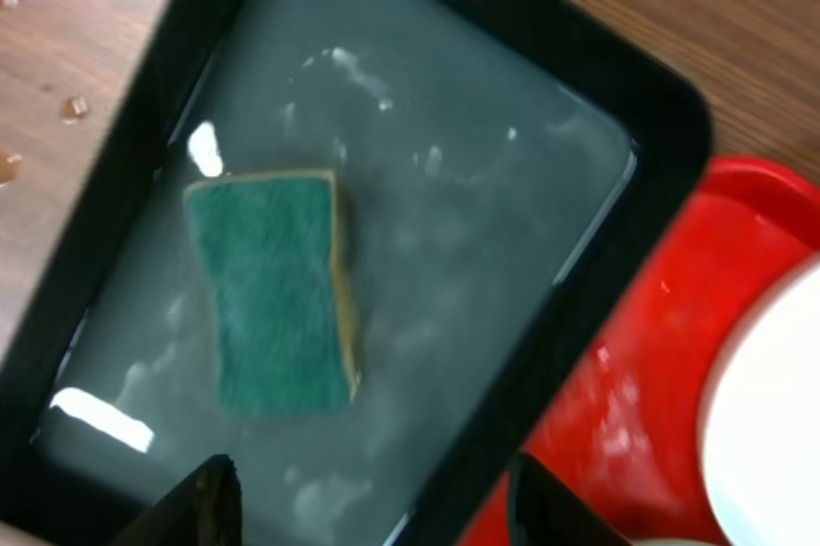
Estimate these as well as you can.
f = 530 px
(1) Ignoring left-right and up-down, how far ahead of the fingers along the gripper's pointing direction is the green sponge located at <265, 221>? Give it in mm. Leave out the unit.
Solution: 115
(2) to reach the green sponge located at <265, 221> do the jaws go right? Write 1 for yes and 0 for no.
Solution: 0
